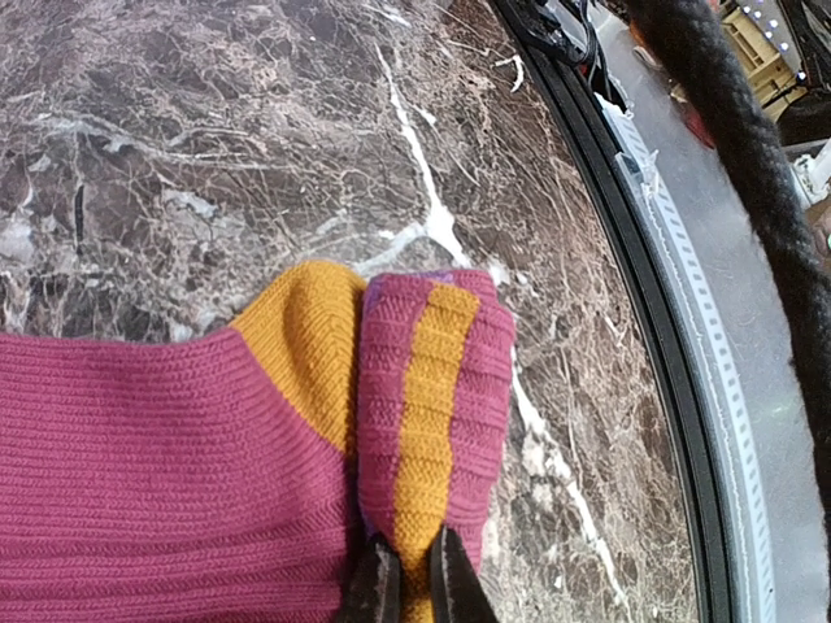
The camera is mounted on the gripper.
What is the distance between the camera and the sock at (436, 331), in m? No need to be exact. 0.10
up or down in the cam view to aim at the sock at (436, 331) up
